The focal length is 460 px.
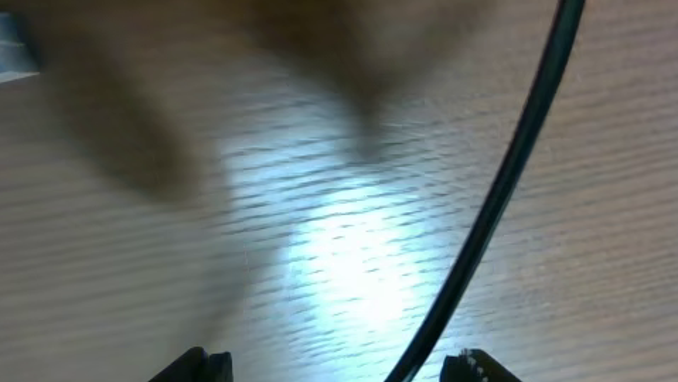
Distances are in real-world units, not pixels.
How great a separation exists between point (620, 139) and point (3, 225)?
16.4 centimetres

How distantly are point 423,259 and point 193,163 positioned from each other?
0.071 metres

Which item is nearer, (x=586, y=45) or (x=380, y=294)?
(x=586, y=45)

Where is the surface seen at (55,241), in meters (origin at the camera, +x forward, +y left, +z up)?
(0.116, 0.072, -0.013)

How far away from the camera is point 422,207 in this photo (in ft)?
0.421

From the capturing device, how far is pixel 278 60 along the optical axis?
105mm

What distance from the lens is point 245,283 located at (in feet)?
0.429

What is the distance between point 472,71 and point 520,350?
105mm

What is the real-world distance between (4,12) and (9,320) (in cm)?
8.2

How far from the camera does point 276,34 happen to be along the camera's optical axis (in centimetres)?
10.2

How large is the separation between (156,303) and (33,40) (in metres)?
0.072

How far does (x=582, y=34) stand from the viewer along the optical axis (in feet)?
0.372

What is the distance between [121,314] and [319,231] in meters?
0.062

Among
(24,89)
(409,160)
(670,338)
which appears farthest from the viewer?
(670,338)

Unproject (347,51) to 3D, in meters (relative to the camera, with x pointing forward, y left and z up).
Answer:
(0.106, -0.002, 0.032)

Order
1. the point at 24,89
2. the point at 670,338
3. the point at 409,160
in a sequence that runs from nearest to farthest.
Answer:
the point at 24,89, the point at 409,160, the point at 670,338

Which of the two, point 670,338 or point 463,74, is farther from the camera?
point 670,338

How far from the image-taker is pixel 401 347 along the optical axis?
0.152 m

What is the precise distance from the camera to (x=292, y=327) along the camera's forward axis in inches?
5.53

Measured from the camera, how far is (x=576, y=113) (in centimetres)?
12.3

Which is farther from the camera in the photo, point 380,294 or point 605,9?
point 380,294

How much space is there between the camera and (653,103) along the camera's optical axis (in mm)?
125

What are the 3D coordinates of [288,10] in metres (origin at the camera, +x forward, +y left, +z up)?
(0.100, 0.011, 0.039)
